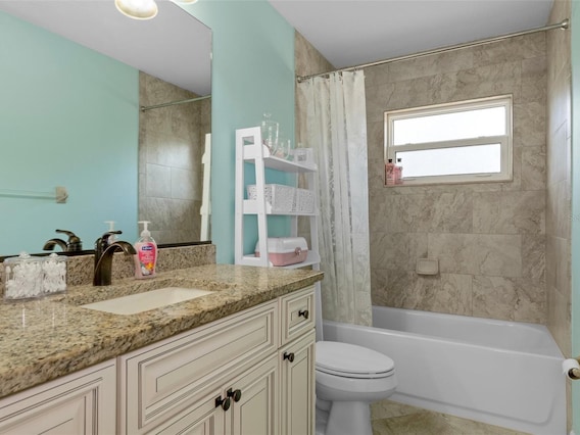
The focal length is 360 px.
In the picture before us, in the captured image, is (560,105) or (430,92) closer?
(560,105)

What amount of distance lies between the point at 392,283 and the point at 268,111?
6.03 ft

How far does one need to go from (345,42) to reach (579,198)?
2201 millimetres

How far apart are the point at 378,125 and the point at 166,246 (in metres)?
2.37

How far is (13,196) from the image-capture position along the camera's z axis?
3.28ft

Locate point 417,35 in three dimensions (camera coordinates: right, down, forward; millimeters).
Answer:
(954, -1371, 2769)

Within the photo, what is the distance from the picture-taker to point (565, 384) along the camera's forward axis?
1.89 m

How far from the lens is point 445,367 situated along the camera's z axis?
6.99 ft

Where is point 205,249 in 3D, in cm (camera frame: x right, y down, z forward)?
(-40, 15, 173)

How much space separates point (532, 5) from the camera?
238 centimetres

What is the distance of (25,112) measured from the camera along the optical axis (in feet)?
3.37

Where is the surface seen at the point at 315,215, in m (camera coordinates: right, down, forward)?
(0.16, -0.01, 2.34)

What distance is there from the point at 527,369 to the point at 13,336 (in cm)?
227

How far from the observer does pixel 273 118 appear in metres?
2.35

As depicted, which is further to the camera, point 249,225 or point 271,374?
point 249,225

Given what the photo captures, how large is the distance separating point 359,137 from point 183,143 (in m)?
1.21

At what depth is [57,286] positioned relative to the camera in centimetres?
101

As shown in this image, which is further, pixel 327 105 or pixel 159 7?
pixel 327 105

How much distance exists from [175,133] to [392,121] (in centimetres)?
225

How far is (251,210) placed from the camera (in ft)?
6.24

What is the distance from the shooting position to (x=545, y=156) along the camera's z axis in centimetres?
268

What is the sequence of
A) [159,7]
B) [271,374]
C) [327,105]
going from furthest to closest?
[327,105] > [159,7] > [271,374]

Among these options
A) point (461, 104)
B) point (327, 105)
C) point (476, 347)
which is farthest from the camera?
point (461, 104)
